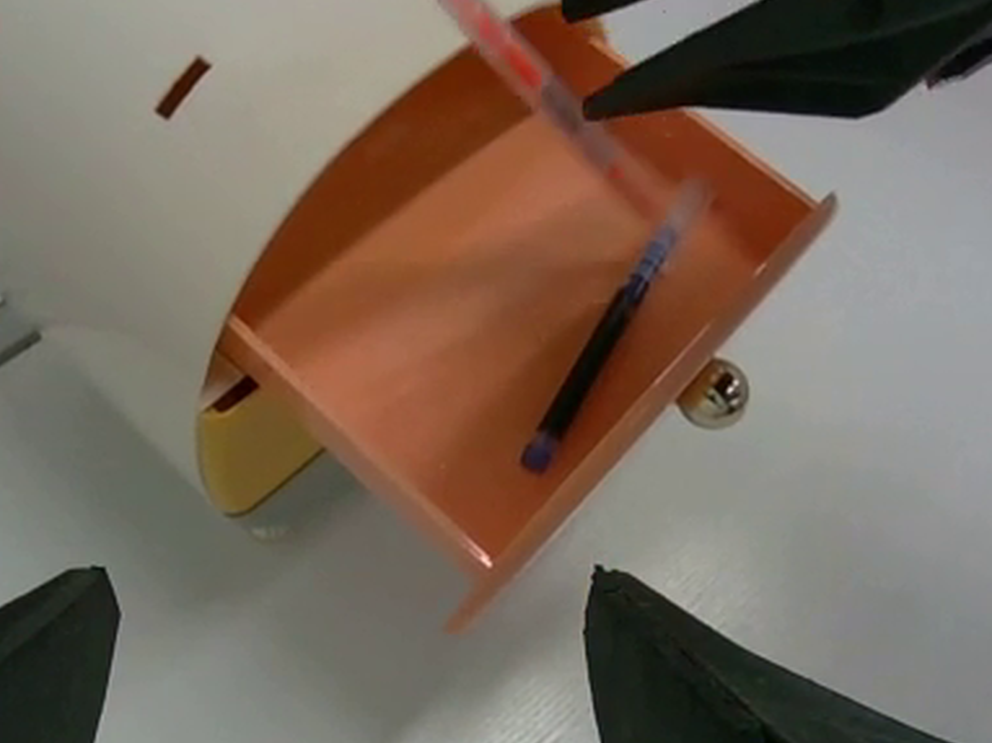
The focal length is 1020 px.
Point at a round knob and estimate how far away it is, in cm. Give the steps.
Position in the image: (718, 397)
Endpoints: (697, 423), (739, 370)
Apparent size = √((739 − 697)² + (423 − 370)²) = 68 px
True size ≈ 2.1 cm
Depth = focal length × true size ÷ apparent size = 1020 × 2.1 ÷ 68 = 31.5 cm
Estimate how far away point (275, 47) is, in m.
0.31
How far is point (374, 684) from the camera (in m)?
0.48
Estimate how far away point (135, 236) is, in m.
0.32
